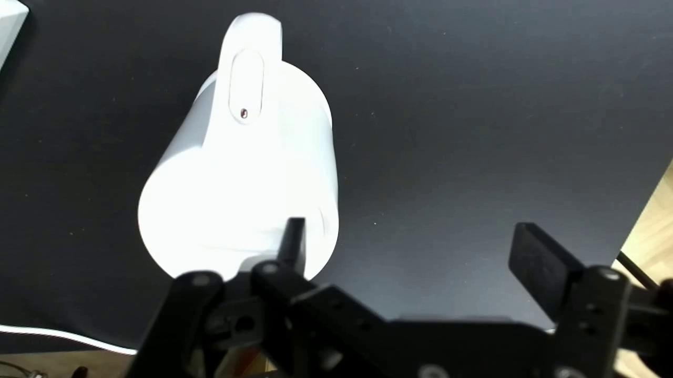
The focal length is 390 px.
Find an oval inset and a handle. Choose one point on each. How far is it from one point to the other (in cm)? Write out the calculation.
Oval inset: at (245, 84), depth: about 20.3 cm
Handle: at (254, 31), depth: about 21.5 cm
Difference across the image: about 3.3 cm
Depth difference = 21.5 - 20.3 = 1.2 cm
Distance = sqrt(difference across the image^2 + depth difference^2) = sqrt(3.3^2 + 1.2^2) = 3.5 cm
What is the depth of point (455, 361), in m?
0.082
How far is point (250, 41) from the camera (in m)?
0.208
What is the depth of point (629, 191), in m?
0.487
